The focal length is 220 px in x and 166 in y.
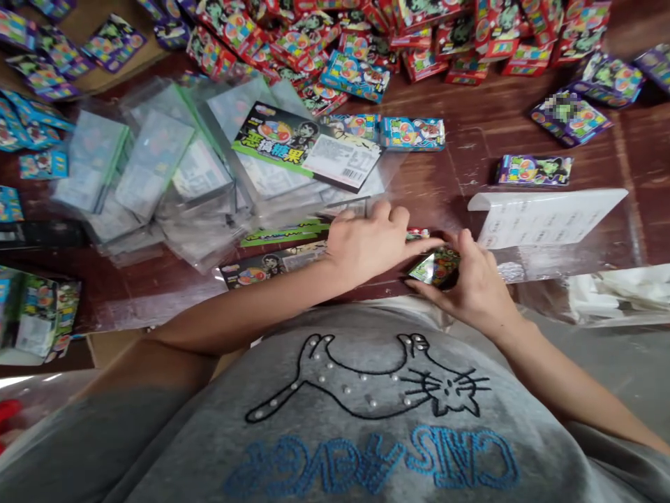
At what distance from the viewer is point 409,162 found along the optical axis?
30.4 cm

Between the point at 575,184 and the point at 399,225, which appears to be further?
the point at 575,184

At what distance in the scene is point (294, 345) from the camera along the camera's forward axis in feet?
0.663

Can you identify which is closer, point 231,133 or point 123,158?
point 231,133

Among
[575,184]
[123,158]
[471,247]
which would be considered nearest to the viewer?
[471,247]

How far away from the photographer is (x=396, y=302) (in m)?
0.349

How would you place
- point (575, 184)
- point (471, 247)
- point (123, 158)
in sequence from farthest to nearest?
point (123, 158), point (575, 184), point (471, 247)

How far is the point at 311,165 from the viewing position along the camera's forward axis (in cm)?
28.9

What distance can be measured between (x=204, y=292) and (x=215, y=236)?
0.411ft

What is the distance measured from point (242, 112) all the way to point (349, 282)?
0.316m

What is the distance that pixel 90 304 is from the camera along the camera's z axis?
1.361ft

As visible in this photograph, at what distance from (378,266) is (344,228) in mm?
66

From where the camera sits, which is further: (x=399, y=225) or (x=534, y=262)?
(x=534, y=262)

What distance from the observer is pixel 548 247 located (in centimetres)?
28.6

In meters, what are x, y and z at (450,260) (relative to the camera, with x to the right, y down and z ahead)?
(0.156, 0.016, 0.293)

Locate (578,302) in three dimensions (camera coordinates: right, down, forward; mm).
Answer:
(631, 176, 541)

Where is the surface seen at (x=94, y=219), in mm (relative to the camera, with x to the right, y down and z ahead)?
(-382, -68, 385)

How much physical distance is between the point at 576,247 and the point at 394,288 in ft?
0.825

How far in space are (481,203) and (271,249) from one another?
0.296 m

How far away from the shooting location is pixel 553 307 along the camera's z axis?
0.565 metres

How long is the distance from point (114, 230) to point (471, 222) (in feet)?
1.784

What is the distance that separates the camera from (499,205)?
0.796ft

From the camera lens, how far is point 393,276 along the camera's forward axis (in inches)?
12.57
